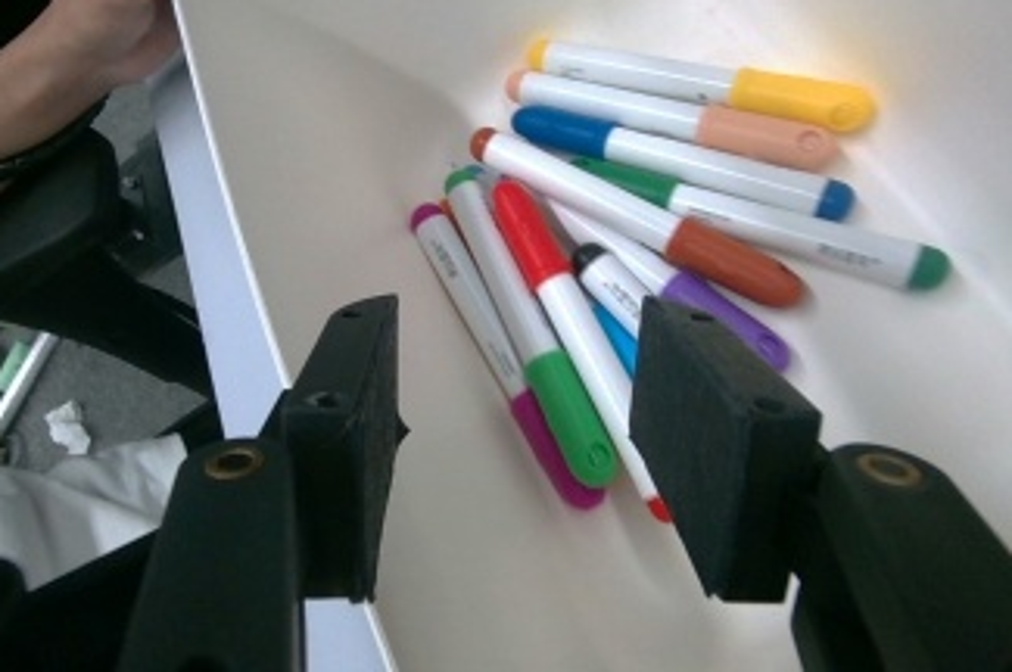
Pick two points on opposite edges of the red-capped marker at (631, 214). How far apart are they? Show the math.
Physical size ≈ 13.3 cm
Edges: (474, 136), (800, 299)
Size in the image = √((800 - 474)² + (299 - 136)²) = 364 px
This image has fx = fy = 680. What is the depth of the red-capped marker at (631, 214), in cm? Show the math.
Depth = focal length × physical size / size in the image = 680 × 13.3 / 364 = 24.8 cm
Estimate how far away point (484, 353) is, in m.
0.253
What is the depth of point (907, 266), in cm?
21.4
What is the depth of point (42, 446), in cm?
134.8
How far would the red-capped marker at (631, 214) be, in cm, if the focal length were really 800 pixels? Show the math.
Depth = focal length × physical size / size in the image = 800 × 13.3 / 364 = 29.2 cm
